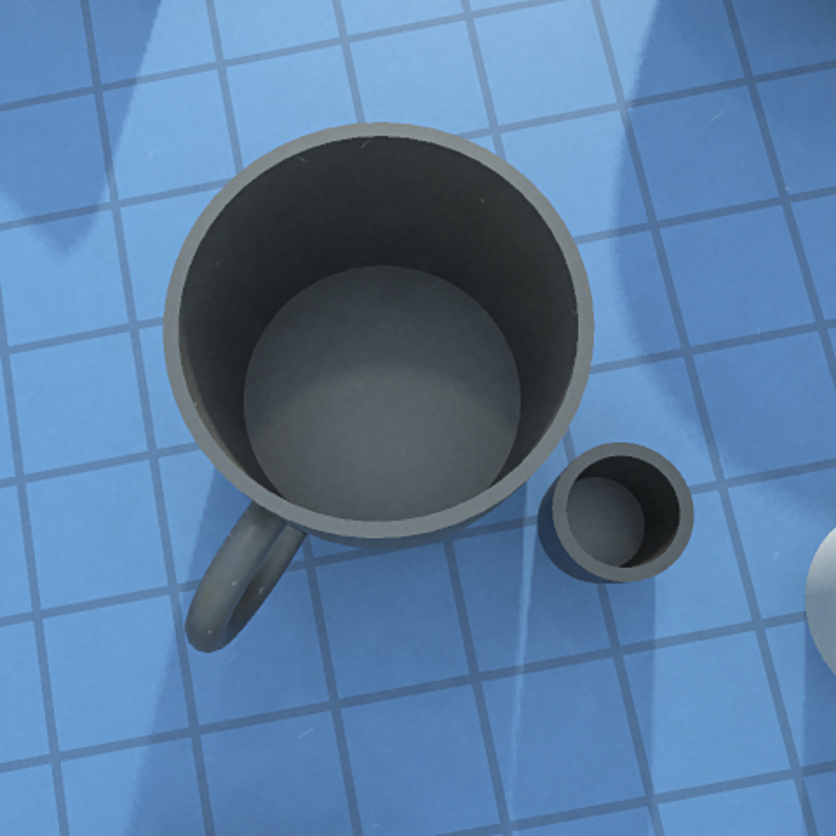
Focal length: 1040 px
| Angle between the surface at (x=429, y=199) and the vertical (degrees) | 2 |
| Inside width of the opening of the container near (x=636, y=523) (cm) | 2.9 |
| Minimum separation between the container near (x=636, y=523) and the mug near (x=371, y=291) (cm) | 0.8 |
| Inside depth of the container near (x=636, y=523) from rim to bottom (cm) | 3.5 |
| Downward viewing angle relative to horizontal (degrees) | 79 |
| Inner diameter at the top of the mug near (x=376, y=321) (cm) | 9.0 |
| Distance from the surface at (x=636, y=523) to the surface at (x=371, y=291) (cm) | 10.5 |
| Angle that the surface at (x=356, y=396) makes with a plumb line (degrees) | 90 |
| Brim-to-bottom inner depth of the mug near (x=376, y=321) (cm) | 8.0 |
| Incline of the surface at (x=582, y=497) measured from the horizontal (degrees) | 0 |
